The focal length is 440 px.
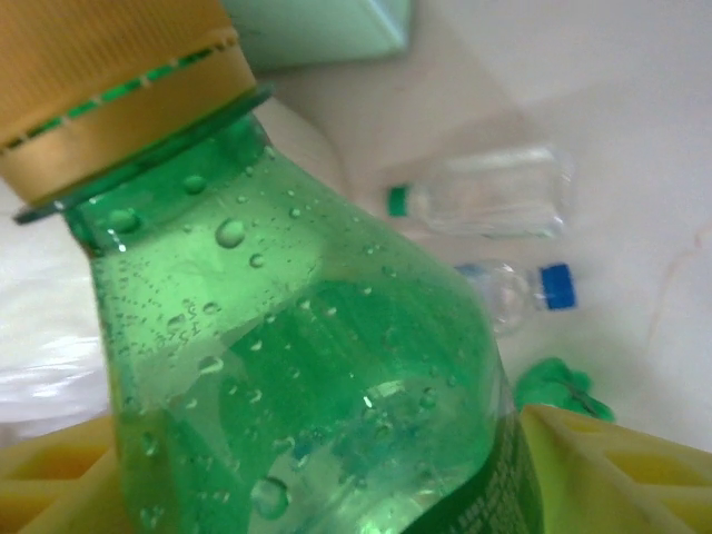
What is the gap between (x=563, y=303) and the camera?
0.967 ft

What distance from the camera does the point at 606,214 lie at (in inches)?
12.49

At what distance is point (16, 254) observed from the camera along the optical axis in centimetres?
15.9

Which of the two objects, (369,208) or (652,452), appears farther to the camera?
(369,208)

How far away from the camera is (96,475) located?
62mm

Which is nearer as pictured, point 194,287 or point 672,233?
point 194,287

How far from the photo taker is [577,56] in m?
0.327

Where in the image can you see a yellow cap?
(112, 79)

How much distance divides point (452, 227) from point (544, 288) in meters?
0.093

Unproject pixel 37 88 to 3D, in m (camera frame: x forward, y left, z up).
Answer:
(0.062, 0.045, 0.026)

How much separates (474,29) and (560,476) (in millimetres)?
378

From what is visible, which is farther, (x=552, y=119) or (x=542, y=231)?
(x=552, y=119)

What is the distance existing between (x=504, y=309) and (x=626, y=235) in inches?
3.98

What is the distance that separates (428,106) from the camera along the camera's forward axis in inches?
14.99

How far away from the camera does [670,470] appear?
69 mm

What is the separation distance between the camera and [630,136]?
31.1 cm

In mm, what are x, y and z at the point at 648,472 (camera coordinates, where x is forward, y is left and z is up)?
(71, -48, -34)

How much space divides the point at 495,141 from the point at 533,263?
0.103 meters
